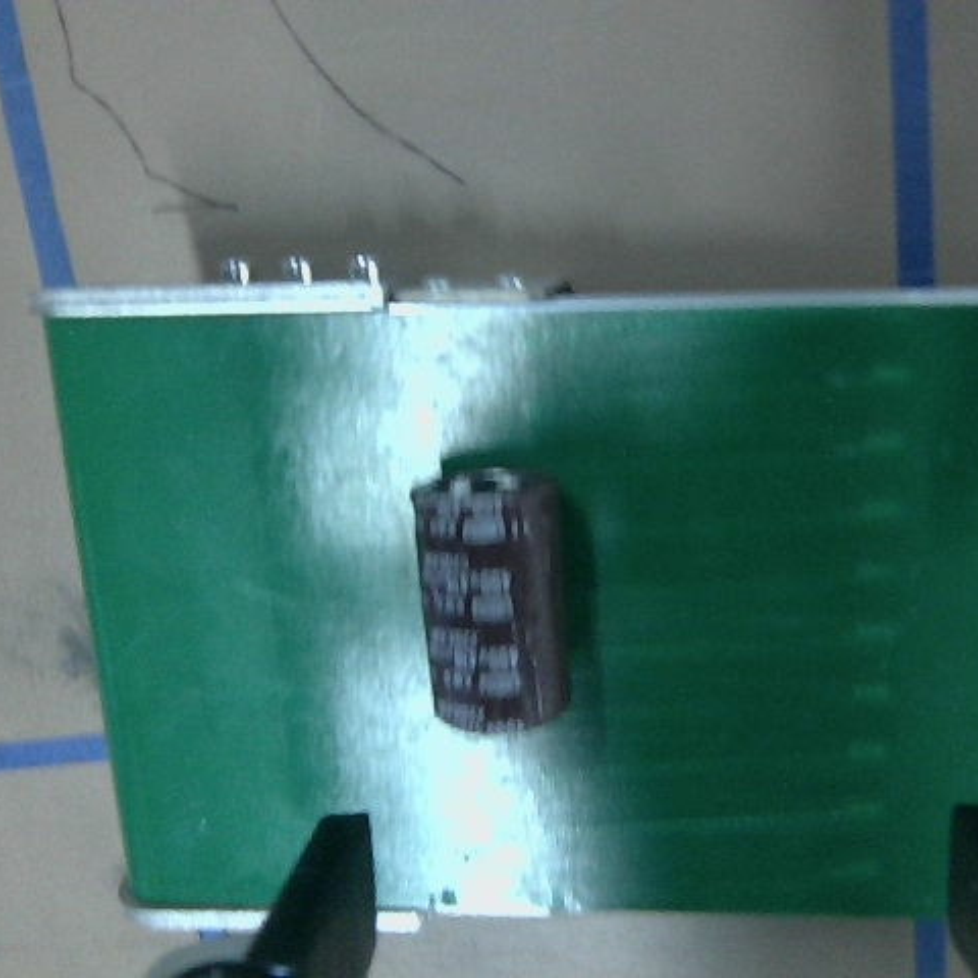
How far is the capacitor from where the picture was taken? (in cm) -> 20.0 cm.
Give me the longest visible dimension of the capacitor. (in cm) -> 5.9 cm.
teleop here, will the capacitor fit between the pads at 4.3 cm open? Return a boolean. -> True
